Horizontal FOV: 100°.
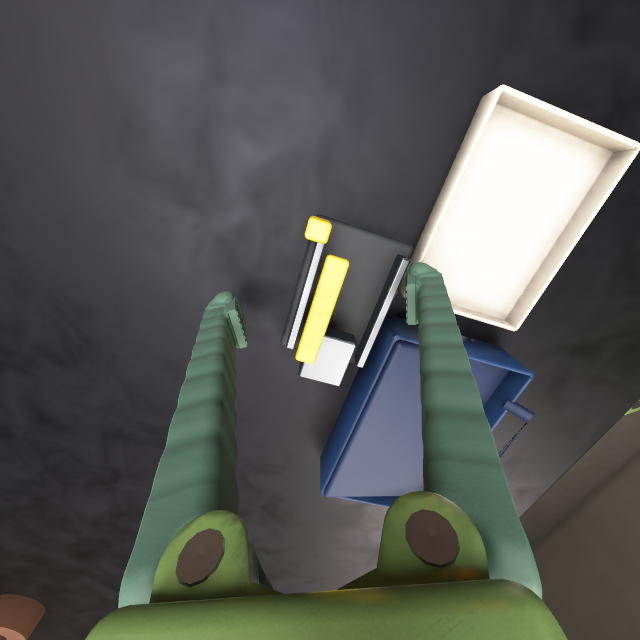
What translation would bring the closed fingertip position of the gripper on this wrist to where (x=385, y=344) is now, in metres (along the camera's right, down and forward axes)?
(0.057, 0.040, 0.006)

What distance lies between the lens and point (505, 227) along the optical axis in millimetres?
233

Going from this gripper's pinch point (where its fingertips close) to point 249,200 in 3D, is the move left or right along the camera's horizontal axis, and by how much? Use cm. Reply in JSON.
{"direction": "left", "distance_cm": 6.3}

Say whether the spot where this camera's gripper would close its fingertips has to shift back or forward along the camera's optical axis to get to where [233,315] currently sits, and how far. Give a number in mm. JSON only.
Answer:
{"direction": "back", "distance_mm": 38}

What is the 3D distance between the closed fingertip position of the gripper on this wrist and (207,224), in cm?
12.2

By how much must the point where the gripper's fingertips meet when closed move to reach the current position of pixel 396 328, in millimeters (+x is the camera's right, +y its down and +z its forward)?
(66, 26, 5)

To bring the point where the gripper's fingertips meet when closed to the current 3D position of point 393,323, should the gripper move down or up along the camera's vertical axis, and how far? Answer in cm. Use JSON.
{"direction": "down", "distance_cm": 2.1}

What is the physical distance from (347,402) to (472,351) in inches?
5.46

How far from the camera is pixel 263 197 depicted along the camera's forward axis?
227 millimetres

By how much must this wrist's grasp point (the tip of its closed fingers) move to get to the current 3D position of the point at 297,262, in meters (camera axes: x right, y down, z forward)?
(-0.023, -0.036, 0.016)

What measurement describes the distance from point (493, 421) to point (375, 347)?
14.2cm

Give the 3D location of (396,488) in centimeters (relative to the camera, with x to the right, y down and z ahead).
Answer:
(9.3, 20.5, 32.3)

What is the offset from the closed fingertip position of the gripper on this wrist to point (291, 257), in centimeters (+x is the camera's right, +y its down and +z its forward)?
(-2.9, -4.0, 1.4)

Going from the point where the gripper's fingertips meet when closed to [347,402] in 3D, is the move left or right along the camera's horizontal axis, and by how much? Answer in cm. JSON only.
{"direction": "right", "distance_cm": 2.9}

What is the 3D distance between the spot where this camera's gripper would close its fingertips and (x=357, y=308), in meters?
0.039

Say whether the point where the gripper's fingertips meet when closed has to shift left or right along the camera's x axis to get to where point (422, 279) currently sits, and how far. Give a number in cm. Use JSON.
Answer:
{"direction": "right", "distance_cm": 7.3}

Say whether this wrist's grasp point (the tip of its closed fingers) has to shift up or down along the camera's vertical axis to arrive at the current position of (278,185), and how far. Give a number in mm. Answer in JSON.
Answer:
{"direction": "up", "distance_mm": 95}

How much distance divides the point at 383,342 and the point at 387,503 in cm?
21.7

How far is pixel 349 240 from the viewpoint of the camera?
0.226m

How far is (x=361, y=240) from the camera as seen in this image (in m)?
0.226
